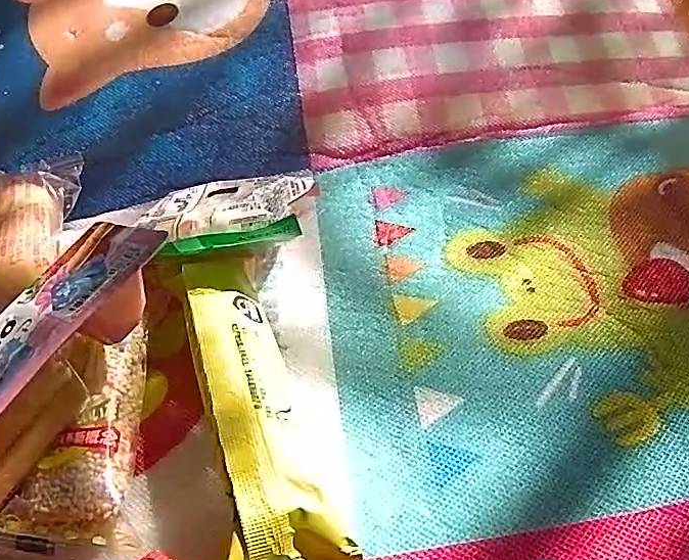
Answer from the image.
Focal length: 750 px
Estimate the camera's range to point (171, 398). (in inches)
9.4 in.

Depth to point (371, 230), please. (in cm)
29.5 cm.

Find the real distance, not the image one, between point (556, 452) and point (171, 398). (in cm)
12.1 cm.

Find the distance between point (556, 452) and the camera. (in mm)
200 mm.

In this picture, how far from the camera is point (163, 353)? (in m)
0.255 m.

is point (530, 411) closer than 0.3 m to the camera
Yes.

